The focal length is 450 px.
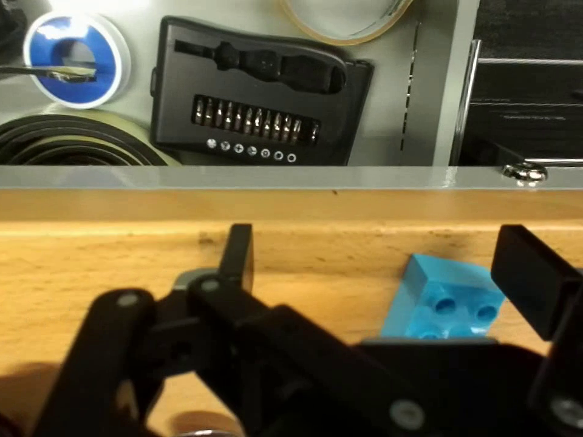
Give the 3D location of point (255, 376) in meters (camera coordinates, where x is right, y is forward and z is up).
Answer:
(-0.008, 0.096, -0.034)

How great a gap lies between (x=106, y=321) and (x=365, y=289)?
0.395 feet

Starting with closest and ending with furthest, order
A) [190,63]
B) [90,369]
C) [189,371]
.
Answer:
[90,369], [189,371], [190,63]

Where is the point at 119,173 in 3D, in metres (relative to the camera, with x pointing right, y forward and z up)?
(-0.085, 0.222, 0.022)

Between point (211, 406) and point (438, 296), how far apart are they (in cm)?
12.9

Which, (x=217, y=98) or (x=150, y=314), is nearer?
(x=150, y=314)

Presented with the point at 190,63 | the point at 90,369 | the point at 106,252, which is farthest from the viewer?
the point at 190,63

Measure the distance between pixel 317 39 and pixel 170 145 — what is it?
0.12m

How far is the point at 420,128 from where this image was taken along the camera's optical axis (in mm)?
328

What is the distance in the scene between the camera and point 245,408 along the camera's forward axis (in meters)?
0.10

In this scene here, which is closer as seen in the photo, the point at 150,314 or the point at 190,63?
the point at 150,314

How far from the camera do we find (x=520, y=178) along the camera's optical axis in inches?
9.41

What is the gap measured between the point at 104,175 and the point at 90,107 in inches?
4.07

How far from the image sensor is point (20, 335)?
19.0 centimetres

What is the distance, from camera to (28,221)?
0.569 feet

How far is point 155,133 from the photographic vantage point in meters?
0.31

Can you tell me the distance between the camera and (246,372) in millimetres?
96

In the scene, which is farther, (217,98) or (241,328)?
(217,98)

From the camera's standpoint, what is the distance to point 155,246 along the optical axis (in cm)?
17.6

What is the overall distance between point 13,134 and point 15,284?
6.36 inches

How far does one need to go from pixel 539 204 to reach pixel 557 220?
0.064 ft

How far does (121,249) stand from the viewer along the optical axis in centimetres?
17.6

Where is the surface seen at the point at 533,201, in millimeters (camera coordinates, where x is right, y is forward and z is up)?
(115, 212, 8)
